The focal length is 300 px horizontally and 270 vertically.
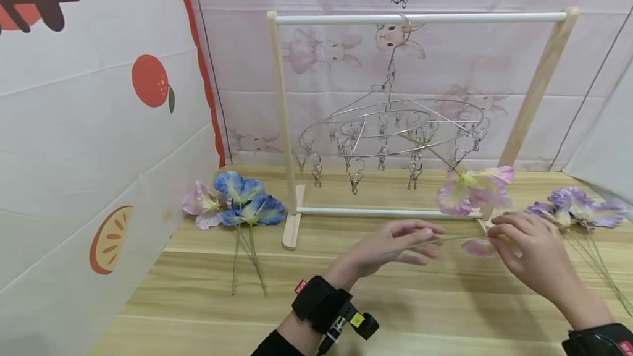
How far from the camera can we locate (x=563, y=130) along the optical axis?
749 mm

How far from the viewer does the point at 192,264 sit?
1.928 feet

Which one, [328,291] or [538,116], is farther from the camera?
[538,116]

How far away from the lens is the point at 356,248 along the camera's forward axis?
1.299 feet

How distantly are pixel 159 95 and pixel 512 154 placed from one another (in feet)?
2.19

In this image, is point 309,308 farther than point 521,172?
No

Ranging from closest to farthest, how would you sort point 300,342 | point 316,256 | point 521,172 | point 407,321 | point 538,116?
point 300,342 < point 407,321 < point 316,256 < point 538,116 < point 521,172

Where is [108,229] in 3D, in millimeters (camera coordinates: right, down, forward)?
(-321, 88, 472)

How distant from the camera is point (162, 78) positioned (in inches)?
22.03

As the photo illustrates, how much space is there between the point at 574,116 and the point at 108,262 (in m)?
1.05

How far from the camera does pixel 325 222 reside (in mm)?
668

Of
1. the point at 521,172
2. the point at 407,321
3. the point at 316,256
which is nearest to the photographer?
the point at 407,321

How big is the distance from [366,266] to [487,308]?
25.1 centimetres

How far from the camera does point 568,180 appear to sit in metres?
0.79

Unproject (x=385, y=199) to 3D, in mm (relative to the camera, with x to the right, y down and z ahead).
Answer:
(174, 58, 740)

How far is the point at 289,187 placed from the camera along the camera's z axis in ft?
2.08

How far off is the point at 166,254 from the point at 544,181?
0.96 meters

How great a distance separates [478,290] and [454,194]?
185 millimetres

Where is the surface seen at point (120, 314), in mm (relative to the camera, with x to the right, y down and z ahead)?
(-315, 241, 499)

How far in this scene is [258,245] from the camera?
0.62 m

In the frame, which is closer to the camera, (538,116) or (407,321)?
(407,321)

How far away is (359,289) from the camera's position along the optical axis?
1.741ft

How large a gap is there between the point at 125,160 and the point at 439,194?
0.55 m
